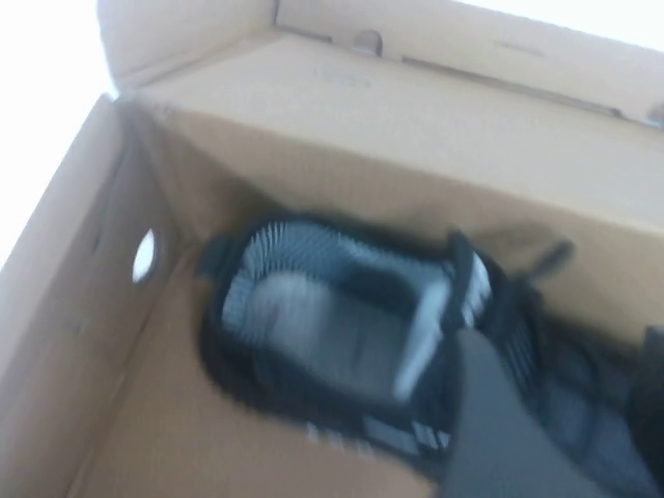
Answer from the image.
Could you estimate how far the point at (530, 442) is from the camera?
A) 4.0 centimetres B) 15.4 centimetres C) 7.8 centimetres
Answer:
C
